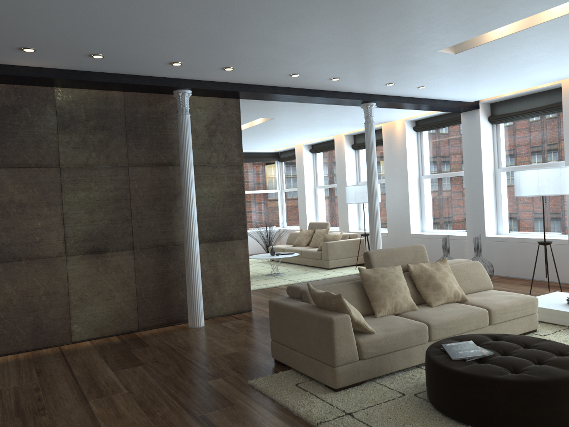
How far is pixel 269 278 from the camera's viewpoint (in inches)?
372

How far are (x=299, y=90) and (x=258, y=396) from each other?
13.8 ft

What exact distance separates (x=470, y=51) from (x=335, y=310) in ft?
11.1

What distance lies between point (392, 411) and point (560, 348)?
1242 millimetres

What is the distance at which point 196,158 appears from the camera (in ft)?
20.9

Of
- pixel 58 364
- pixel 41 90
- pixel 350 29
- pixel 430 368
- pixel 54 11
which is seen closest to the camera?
pixel 430 368

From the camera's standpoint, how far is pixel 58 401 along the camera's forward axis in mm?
3893

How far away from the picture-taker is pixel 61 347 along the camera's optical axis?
5492 millimetres

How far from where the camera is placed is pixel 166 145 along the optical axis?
20.2 feet

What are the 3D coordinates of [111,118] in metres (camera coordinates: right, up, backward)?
(-2.05, 1.12, -5.83)

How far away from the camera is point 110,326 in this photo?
581 centimetres

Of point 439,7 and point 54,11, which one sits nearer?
point 54,11

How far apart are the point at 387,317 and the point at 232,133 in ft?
11.2

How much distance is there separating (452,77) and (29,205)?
543 cm

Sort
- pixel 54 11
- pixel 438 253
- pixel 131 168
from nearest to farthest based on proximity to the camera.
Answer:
pixel 54 11 → pixel 131 168 → pixel 438 253

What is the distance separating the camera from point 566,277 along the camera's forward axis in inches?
292

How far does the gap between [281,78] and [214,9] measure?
2.33 metres

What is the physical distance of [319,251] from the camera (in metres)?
10.5

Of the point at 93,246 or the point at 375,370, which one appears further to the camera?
the point at 93,246

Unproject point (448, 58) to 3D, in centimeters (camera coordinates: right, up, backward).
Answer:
(186, 176, -559)

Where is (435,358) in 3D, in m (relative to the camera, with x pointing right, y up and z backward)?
(1.03, -0.98, -3.35)

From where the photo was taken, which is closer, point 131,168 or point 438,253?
point 131,168

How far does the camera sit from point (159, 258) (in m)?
6.11
